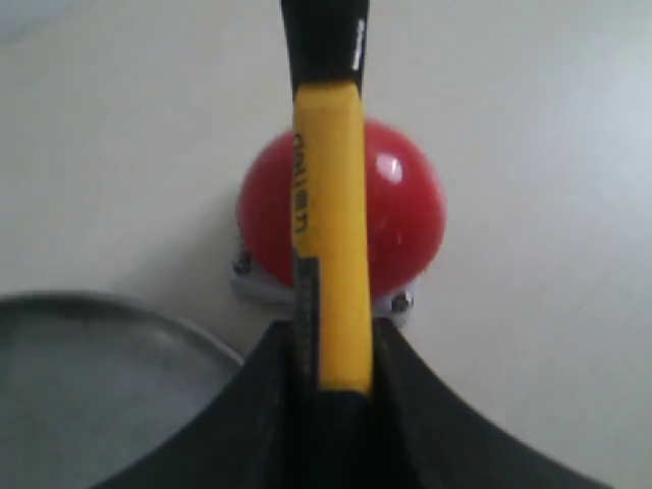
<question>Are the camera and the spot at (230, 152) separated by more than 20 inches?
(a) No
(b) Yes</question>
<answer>a</answer>
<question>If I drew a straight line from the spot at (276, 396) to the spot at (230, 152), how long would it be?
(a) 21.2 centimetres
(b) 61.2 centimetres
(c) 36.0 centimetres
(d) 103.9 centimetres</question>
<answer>a</answer>
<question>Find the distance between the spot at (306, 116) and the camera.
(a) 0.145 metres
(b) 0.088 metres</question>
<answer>b</answer>
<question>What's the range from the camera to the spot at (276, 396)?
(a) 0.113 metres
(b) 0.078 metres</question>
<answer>b</answer>
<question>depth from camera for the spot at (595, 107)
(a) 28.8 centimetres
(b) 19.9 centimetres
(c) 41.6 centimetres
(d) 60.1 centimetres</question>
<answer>a</answer>
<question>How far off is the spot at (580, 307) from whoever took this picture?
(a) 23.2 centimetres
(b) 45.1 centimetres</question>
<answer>a</answer>
